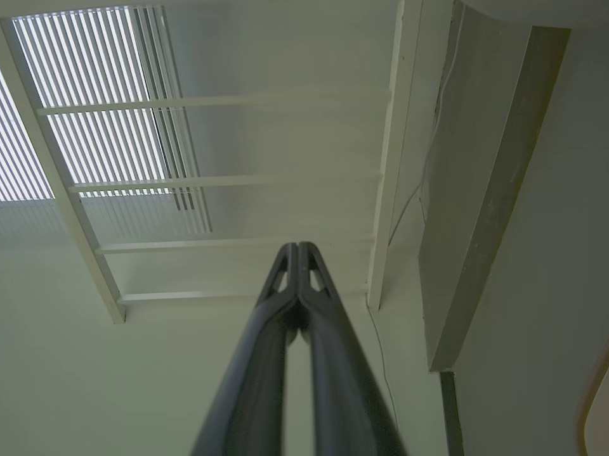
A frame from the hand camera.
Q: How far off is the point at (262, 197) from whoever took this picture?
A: ~102.2 cm
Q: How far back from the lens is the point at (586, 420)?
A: ~37.0 cm
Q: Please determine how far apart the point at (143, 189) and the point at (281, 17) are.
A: ~57.8 cm
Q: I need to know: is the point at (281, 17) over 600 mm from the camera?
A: yes
